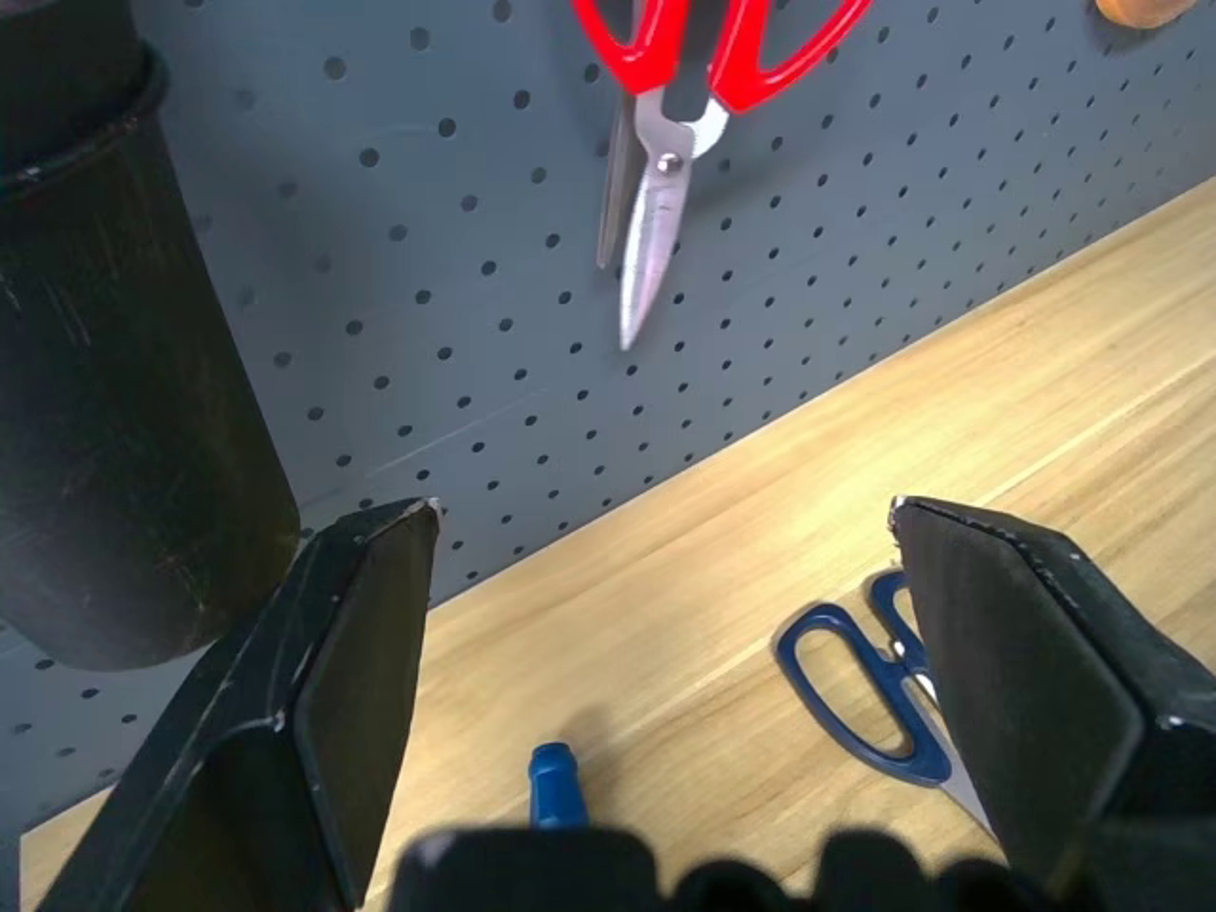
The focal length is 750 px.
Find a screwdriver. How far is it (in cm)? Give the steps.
Position in the image: (553, 778)
Opposite edges: (529, 784), (580, 784)
Span in pixels = 580 − 529 = 51 px
True span ≈ 2.0 cm
Depth = focal length × true span ÷ span in pixels = 750 × 2.0 ÷ 51 = 29.4 cm
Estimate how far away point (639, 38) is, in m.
0.19
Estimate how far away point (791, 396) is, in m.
0.39
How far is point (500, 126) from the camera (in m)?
0.22
